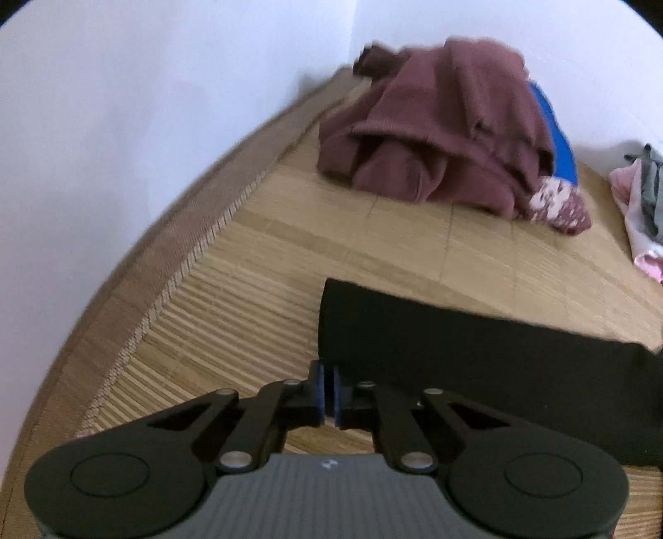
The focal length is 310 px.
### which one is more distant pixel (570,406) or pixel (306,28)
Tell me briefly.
Pixel (306,28), I'd say.

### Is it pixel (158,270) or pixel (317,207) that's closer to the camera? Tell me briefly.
The nearer one is pixel (158,270).

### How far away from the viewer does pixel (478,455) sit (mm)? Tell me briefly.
55 millimeters from the camera.

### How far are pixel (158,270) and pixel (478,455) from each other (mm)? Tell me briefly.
I get 231 millimeters.

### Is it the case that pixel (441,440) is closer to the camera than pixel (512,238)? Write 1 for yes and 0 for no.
1

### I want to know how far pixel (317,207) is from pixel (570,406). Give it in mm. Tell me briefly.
My estimate is 276 millimeters.

